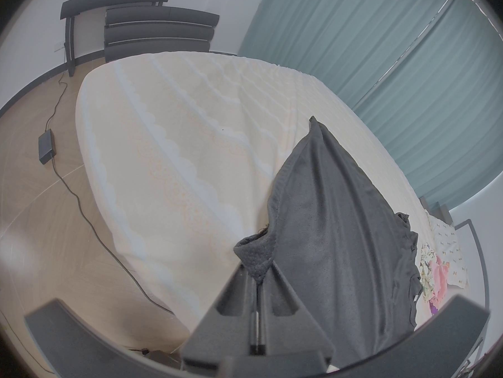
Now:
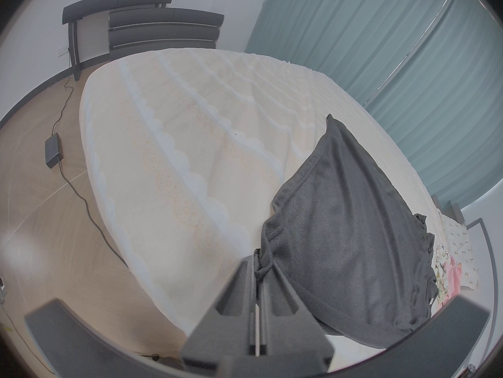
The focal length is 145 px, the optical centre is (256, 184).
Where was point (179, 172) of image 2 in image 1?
[170, 164]
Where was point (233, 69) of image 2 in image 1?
[223, 72]
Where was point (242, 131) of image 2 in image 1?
[227, 130]
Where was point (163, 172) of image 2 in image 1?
[156, 163]
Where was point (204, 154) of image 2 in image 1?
[192, 149]
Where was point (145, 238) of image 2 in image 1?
[138, 218]
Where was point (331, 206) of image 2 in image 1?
[306, 198]
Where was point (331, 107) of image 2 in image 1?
[316, 109]
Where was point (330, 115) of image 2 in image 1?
[313, 117]
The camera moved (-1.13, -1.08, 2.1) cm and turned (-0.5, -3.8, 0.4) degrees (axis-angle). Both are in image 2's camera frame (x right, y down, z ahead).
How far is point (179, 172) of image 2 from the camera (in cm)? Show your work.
Same point in image 1: (170, 164)
Lens distortion: too large to triangulate
Depth by eye: about 11.9 cm
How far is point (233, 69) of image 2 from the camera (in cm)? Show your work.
Same point in image 1: (223, 72)
Lens distortion: too large to triangulate
Depth by eye: about 28.0 cm
